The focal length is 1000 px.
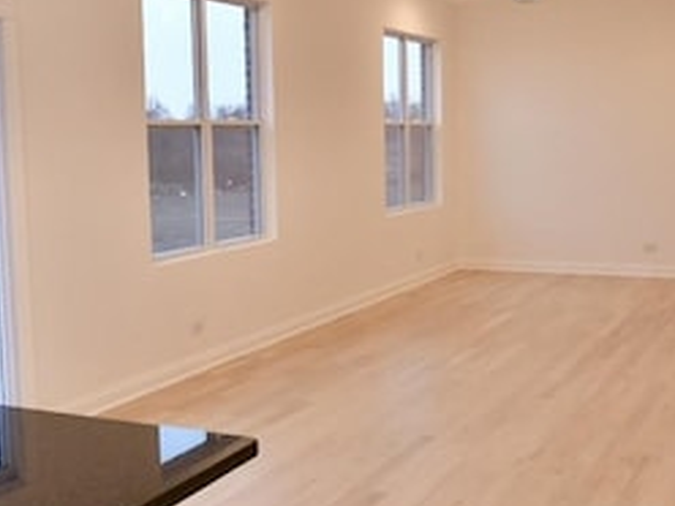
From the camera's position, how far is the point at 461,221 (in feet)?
32.3

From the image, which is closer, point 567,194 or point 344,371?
point 344,371

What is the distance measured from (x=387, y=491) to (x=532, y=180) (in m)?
6.21

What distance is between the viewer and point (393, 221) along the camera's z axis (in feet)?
27.7

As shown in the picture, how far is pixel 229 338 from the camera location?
6.17m

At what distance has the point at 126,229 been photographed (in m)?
5.20

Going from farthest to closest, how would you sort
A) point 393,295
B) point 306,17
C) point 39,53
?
point 393,295
point 306,17
point 39,53

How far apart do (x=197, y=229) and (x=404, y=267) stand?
3037 millimetres

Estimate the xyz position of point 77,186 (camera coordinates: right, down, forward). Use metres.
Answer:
(-1.26, -0.32, 4.84)

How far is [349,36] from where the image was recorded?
7584 millimetres

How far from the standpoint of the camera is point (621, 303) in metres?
7.85

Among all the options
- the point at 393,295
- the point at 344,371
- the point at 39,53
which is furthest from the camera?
the point at 393,295

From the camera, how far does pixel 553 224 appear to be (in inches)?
377

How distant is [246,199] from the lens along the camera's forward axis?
6.54 metres

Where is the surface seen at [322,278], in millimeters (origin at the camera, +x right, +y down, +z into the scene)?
(-111, 187, 7269)

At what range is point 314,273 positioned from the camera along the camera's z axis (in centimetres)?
716

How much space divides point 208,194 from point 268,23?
1.28 metres

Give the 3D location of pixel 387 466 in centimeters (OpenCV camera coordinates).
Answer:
(21, 88, 413)

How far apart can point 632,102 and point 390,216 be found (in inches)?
101

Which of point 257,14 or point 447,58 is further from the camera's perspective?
point 447,58

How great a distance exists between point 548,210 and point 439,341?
3.43m

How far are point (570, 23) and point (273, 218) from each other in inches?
163

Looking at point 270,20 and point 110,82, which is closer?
point 110,82
